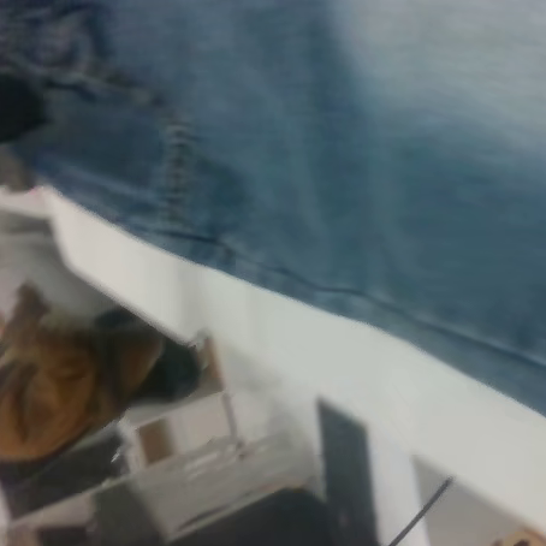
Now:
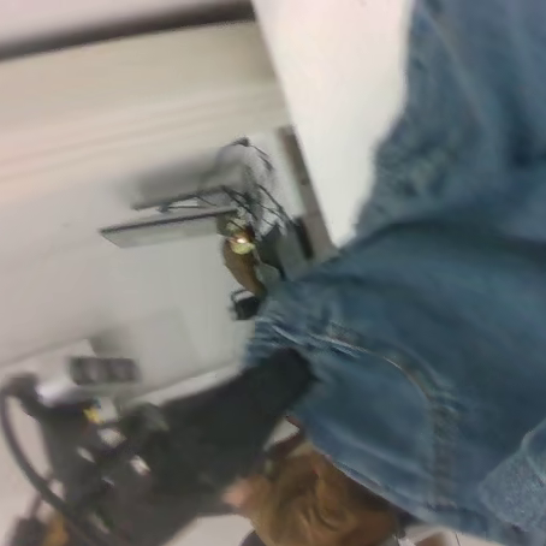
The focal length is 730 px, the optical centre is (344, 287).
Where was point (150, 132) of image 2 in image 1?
out of view
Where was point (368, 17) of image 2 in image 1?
out of view
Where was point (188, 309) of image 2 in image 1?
out of view
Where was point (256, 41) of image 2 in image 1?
out of view
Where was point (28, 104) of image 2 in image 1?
out of view
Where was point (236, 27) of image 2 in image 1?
out of view
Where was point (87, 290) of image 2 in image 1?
out of view
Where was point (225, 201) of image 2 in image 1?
out of view
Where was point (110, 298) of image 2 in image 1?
out of view
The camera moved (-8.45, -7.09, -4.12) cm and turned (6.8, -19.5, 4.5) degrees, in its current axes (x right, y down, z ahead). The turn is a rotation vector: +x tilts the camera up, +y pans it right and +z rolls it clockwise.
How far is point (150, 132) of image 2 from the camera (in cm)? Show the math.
Same point in image 1: out of view, so can't triangulate
Depth ~ 97.2 cm
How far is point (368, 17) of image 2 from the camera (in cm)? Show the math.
Same point in image 1: out of view, so can't triangulate
Depth ~ 59.1 cm
